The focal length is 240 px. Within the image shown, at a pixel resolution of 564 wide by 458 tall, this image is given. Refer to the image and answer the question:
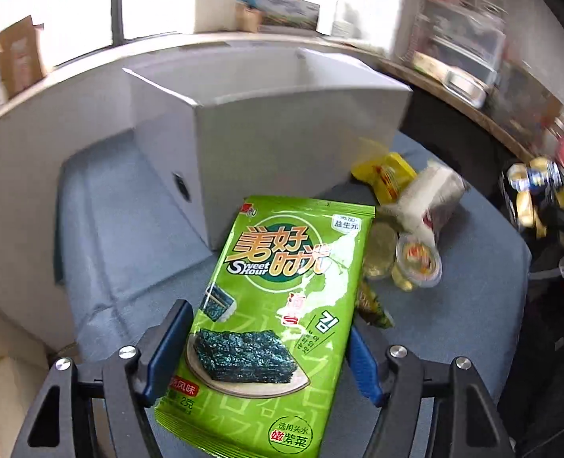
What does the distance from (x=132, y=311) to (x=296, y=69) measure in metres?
0.419

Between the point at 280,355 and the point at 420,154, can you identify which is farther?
the point at 420,154

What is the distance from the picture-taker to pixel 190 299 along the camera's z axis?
0.531 ft

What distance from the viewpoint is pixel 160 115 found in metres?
0.158

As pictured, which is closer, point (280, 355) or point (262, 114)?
point (280, 355)

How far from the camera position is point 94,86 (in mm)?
236

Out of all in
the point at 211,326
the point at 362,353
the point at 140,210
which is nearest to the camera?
the point at 362,353

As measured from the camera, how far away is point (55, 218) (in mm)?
303

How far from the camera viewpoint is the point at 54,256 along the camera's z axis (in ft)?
1.097

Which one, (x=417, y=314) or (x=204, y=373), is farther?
(x=417, y=314)

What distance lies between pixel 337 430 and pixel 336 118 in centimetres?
23.3

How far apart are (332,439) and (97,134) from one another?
47.7cm

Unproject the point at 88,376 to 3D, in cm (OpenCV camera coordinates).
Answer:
(-6.5, 5.0, 5.1)

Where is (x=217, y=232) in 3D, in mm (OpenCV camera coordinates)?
(-50, 2, 183)

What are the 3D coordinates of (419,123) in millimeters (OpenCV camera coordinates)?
(664, -508, 958)

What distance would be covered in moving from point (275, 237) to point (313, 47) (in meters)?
0.538

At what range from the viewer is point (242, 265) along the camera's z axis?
0.118m

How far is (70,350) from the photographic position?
1.623ft

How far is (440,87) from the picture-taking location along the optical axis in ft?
1.702

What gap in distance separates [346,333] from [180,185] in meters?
0.168

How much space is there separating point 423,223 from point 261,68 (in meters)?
0.311

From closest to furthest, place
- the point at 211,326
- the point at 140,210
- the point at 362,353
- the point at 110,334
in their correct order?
the point at 362,353
the point at 211,326
the point at 110,334
the point at 140,210

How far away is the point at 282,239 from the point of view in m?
0.123
